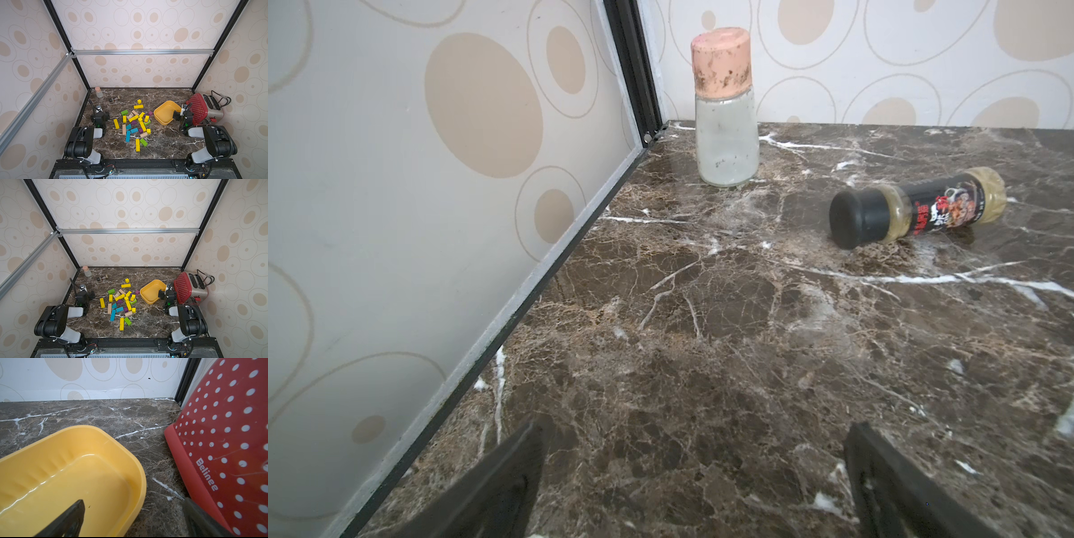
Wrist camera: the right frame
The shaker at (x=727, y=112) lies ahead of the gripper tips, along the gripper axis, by 224 mm.
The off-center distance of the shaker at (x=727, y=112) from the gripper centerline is 28 mm right.
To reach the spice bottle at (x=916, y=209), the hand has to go right.
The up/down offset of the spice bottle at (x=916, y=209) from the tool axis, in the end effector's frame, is 29 mm up.
